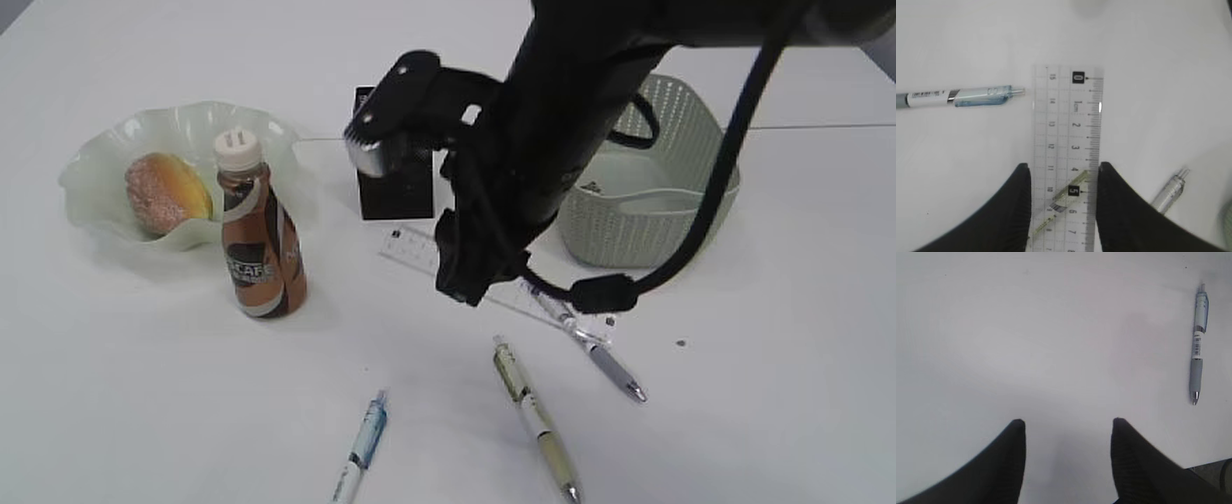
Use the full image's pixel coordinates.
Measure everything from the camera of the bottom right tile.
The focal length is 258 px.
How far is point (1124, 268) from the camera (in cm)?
31.6
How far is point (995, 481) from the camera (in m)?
0.073
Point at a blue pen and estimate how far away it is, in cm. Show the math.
Position in the image: (1197, 347)
Endpoints: (1194, 404), (1203, 284)
Apparent size = sqrt((1203 - 1194)**2 + (404 - 284)**2) = 120 px
Real size ~ 14.9 cm
Distance from the camera = focal length * real size / apparent size = 258 * 14.9 / 120 = 32.0 cm
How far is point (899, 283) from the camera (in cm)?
28.8
